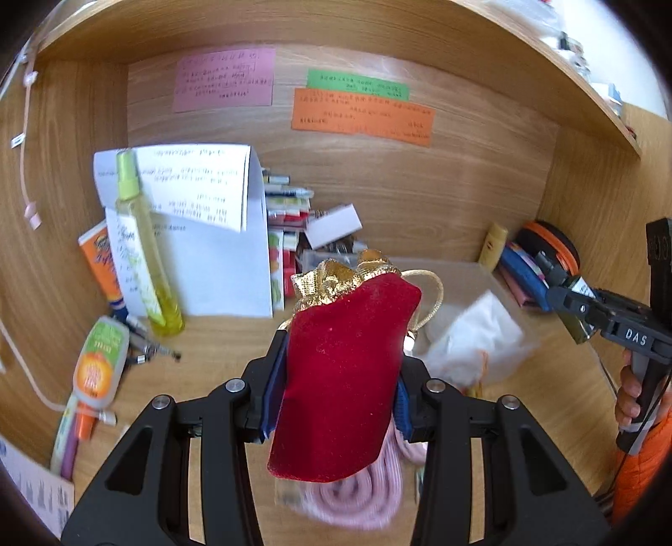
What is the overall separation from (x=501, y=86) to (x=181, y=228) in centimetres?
53.0

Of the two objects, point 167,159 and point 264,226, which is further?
point 264,226

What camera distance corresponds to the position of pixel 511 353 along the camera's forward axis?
203 mm

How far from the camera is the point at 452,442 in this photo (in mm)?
51

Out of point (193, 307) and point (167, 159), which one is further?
point (193, 307)

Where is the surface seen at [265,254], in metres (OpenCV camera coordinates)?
(-0.075, -0.019, 0.267)

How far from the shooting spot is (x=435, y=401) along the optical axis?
0.069m

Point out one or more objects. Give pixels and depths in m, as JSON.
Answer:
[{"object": "tall yellow spray bottle", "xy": [142, 251], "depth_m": 0.198}, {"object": "red velvet pouch", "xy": [348, 378], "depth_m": 0.081}, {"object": "desk", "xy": [219, 336], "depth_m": 0.278}]

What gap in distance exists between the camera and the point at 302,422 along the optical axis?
79 millimetres

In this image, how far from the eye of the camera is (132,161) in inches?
6.44

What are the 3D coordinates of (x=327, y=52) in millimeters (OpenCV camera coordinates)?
(-11, -291, 250)

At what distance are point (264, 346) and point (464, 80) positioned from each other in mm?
478

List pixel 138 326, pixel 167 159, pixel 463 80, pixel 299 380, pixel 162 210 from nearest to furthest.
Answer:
pixel 299 380 < pixel 167 159 < pixel 162 210 < pixel 138 326 < pixel 463 80

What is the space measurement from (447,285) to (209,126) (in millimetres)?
408

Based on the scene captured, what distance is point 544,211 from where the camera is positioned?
413 millimetres

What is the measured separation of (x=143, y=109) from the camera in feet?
0.780

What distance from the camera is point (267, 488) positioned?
14.7cm

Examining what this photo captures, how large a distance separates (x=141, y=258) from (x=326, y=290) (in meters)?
0.215
